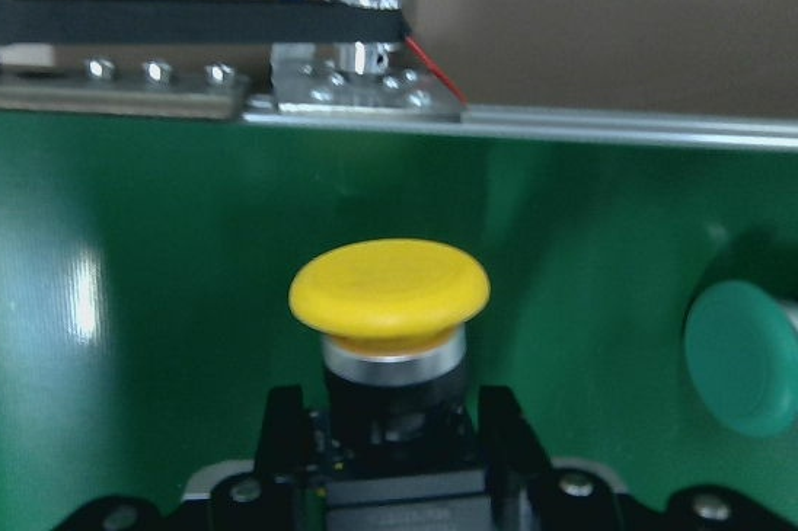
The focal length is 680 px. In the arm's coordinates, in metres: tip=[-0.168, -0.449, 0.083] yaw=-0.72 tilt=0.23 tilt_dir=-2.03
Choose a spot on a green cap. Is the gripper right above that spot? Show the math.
Green cap: pixel (741, 338)
Going straight down, the gripper lands at: (375, 360)
Gap right in the image ≈ 0.096 m
Gap up in the image ≈ 0.009 m
Image right, in the arm's axes = (cos(yaw), sin(yaw)) = (cos(-0.72), sin(-0.72)) = (0.752, -0.659)
Image up, in the arm's axes = (-sin(yaw), cos(yaw)) = (0.659, 0.752)
Move = gap right · image right + gap up · image up = 0.096 · (0.752, -0.659) + 0.009 · (0.659, 0.752) = (0.078, -0.056) m
New position = tip + move = (-0.168, -0.449) + (0.078, -0.056) = (-0.090, -0.505) m
Distance to move = √(0.078² + (-0.056)²) = 0.096 m
Lined up (within 0.02 m)? 0.096 ≥ 0.02, so no
